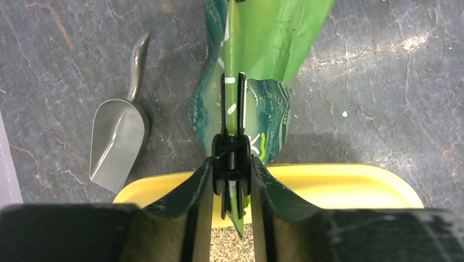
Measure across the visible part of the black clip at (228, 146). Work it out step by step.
Real span ~ 2.2 cm
Endpoints: (212, 147), (249, 145)
Span in the image = sqrt((249 - 212)**2 + (147 - 145)**2) = 37 px
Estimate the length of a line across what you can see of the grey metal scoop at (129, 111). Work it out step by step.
Real span ~ 7.2 cm
Endpoints: (98, 107), (147, 114)
Span in the image = sqrt((147 - 98)**2 + (114 - 107)**2) = 49 px
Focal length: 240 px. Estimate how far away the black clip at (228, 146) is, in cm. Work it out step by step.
Depth = focal length * real span / span in the image = 240 * 2.2 / 37 = 14.3 cm
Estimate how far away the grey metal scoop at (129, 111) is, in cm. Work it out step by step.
Depth = focal length * real span / span in the image = 240 * 7.2 / 49 = 35.3 cm
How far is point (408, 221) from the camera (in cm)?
3.3
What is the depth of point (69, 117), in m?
0.385
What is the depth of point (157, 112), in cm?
35.8
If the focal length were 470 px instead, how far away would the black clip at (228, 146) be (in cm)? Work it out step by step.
Depth = focal length * real span / span in the image = 470 * 2.2 / 37 = 27.9 cm
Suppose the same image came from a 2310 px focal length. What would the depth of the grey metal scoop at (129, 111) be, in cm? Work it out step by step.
Depth = focal length * real span / span in the image = 2310 * 7.2 / 49 = 339.4 cm
